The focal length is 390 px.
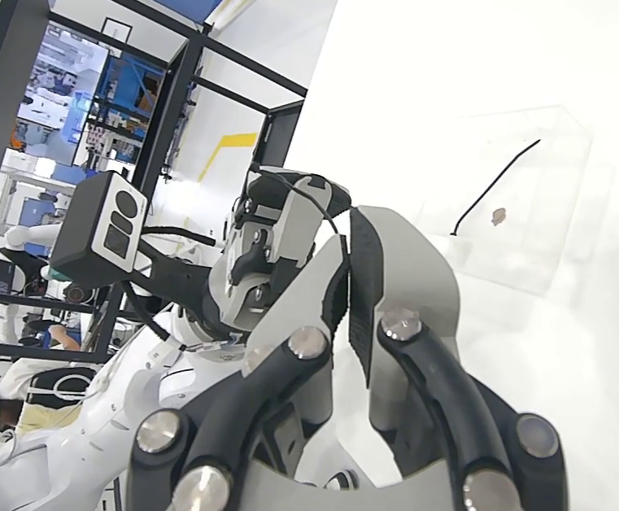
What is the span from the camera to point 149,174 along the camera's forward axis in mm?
1014

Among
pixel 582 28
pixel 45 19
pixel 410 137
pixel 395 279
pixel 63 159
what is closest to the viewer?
pixel 395 279

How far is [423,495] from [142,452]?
47mm

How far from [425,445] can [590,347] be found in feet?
0.650

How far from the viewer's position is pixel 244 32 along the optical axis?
374.3 centimetres

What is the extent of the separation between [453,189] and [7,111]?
0.969 metres

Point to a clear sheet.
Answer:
[560,189]

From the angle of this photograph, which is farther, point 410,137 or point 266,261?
point 410,137

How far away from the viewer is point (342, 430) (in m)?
0.390

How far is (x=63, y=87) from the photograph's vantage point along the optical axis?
11.878 feet

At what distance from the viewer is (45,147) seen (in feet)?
12.376

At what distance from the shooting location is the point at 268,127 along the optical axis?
1.444m

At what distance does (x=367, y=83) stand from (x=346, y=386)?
0.361 meters

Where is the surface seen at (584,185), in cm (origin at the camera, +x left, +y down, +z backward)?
(-17.7, -4.1, -23.5)

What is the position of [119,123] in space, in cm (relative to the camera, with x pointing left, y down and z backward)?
(174.3, -115.1, -364.2)

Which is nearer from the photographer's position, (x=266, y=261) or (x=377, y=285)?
(x=377, y=285)

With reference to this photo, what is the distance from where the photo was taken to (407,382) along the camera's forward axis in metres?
0.082

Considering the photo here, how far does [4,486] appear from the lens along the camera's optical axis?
44.6 centimetres
